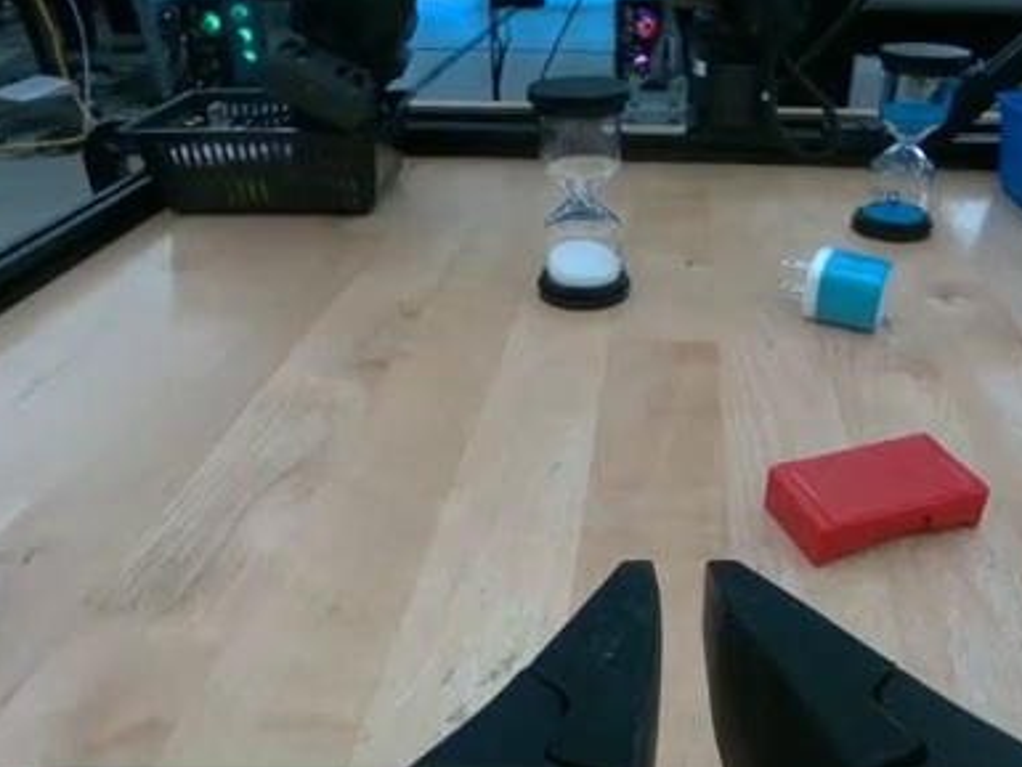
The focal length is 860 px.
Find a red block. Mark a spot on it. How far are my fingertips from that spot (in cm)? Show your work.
Where the fingertips would meet: pixel (673, 589), depth: about 11.0 cm
Red block: pixel (866, 494), depth: about 26.6 cm
Forward = object depth - fingertip depth = 26.6 - 11.0 = 15.6 cm
Right of the fingertips: about 7.4 cm
Down from the fingertips: about -0.2 cm
Total distance = sqrt(forward^2 + right^2 + down^2) = sqrt(15.6^2 + 7.4^2 + (-0.2)^2) = 17.3 cm
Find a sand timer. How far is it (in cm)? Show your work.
Pixel: (577, 102)
Edges: (578, 78), (578, 309)
Apparent size = 309 - 78 = 231 px
True size: about 10.3 cm
Depth = focal length * true size / apparent size = 860 * 10.3 / 231 = 38.3 cm
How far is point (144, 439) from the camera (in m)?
0.32
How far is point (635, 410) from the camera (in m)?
0.34
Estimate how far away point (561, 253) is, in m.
0.42
